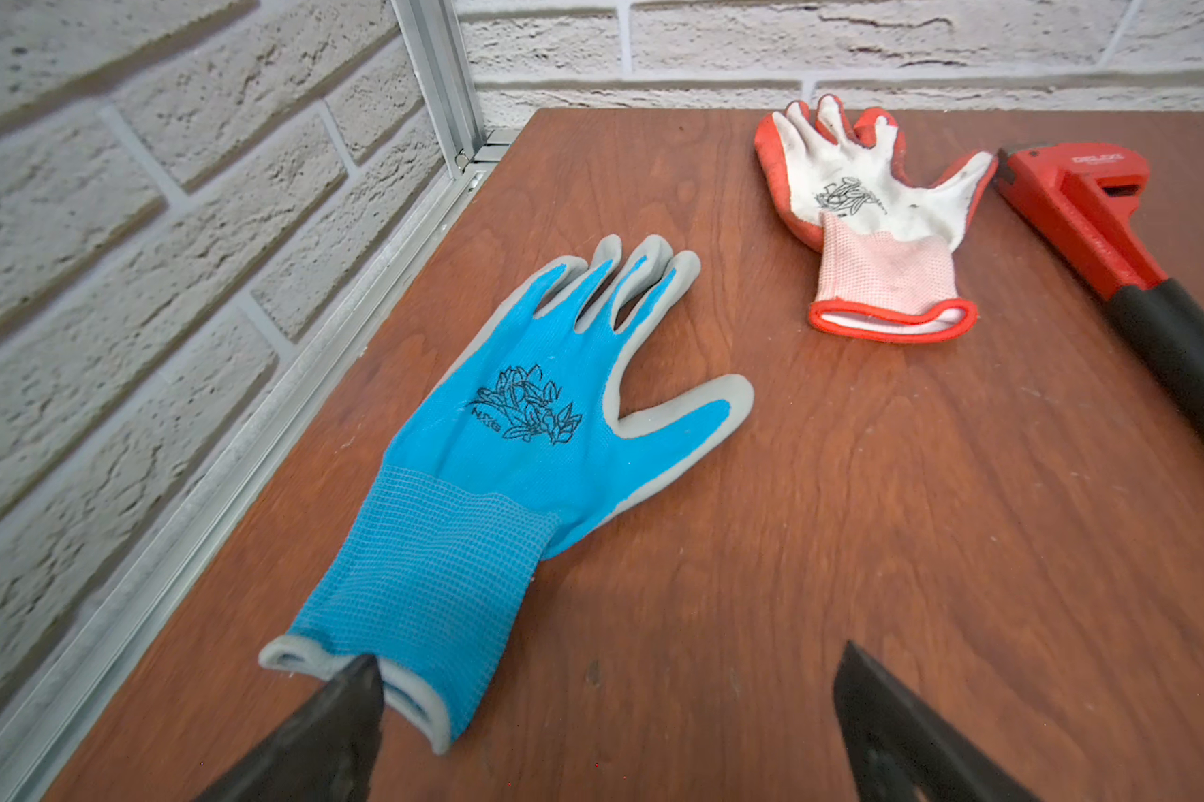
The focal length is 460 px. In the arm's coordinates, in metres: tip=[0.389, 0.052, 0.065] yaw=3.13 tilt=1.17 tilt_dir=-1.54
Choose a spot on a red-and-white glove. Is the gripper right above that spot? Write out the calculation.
Red-and-white glove: pixel (884, 227)
Spot straight below the gripper: (629, 719)
Offset right in the image ≈ 0.144 m
Offset up in the image ≈ 0.200 m
Image right, in the arm's axes = (cos(yaw), sin(yaw)) = (cos(3.13), sin(3.13)) = (-1.000, 0.012)
Image up, in the arm's axes = (-sin(yaw), cos(yaw)) = (-0.012, -1.000)
Move = offset right * image right + offset up * image up = 0.144 * (-1.000, 0.012) + 0.200 * (-0.012, -1.000) = (-0.146, -0.198) m
Goal = tip + move = (0.389, 0.052) + (-0.146, -0.198) = (0.243, -0.146) m
Distance to move = sqrt((-0.146)^2 + (-0.198)^2) = 0.246 m
Lined up (within 0.02 m)? 0.246 >= 0.02, so no
